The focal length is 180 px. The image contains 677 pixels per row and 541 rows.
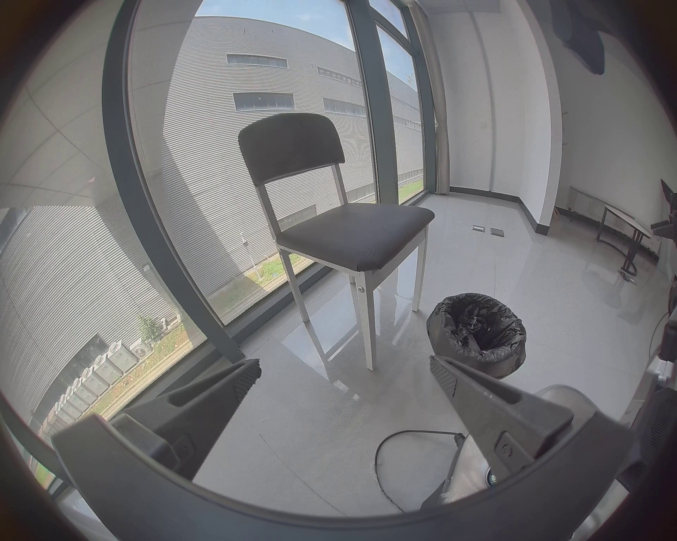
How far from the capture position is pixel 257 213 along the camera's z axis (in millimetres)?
754

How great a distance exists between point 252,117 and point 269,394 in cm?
110.4

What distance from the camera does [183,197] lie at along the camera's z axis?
19.48 inches

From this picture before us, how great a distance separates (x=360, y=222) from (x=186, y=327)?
78.5 centimetres

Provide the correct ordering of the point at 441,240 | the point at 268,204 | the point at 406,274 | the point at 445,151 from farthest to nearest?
the point at 445,151
the point at 441,240
the point at 406,274
the point at 268,204

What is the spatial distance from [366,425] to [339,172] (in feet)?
2.944

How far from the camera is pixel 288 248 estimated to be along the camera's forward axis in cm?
51.0

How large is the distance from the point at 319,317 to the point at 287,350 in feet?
0.681

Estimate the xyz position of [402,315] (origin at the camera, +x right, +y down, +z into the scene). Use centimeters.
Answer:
(27.8, 18.9, 75.5)

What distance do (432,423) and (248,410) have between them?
1.922 feet

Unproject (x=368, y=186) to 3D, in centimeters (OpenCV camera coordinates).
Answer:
(23.6, -66.7, 135.0)

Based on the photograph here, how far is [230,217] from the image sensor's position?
2.164 ft

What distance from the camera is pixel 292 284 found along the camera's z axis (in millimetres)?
679

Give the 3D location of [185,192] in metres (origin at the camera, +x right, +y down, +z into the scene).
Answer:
(-0.541, -0.280, 0.498)

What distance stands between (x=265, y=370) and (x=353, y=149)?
137.9 centimetres

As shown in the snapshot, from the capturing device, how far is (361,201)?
52.10 inches

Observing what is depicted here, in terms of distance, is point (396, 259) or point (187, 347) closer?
point (396, 259)

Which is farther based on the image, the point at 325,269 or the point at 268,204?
the point at 325,269

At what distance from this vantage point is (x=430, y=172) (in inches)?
88.39

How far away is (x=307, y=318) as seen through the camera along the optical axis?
80.0 cm

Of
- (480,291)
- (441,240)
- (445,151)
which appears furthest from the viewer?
(445,151)

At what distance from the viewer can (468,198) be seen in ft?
6.855

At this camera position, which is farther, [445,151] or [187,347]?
[445,151]
